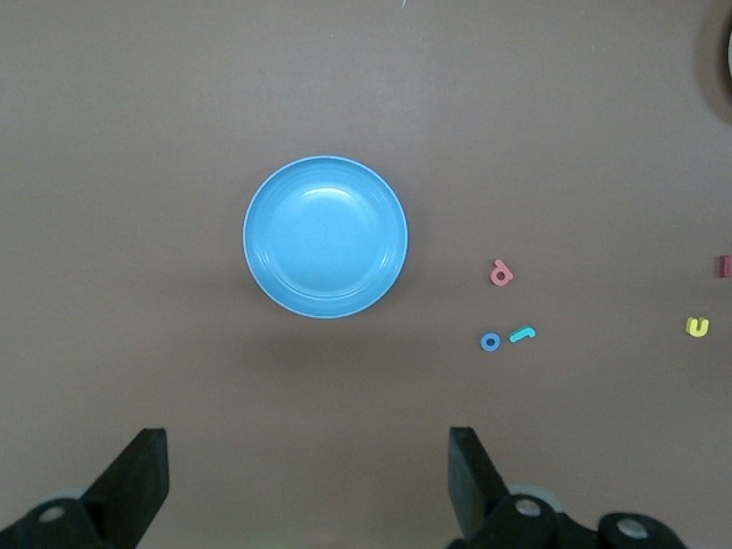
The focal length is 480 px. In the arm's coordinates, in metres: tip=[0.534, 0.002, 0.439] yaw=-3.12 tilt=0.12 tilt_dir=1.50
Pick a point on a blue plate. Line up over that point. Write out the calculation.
Blue plate: pixel (326, 226)
Where the gripper would land: (335, 232)
Error right in the picture ≈ -0.011 m
Error up in the picture ≈ 0.008 m
Picture right, in the arm's axes = (cos(yaw), sin(yaw)) = (cos(-3.12), sin(-3.12)) = (-1.000, -0.022)
Picture up, in the arm's axes = (-sin(yaw), cos(yaw)) = (0.022, -1.000)
Move = error right × picture right + error up × picture up = -0.011 × (-1.000, -0.022) + 0.008 × (0.022, -1.000) = (0.011, -0.008) m
Target = tip + move = (0.534, 0.002) + (0.011, -0.008) = (0.545, -0.006) m
Distance to move = √(0.011² + (-0.008)²) = 0.014 m
Lined up before moving (within 0.02 m)? 0.014 < 0.02, so yes
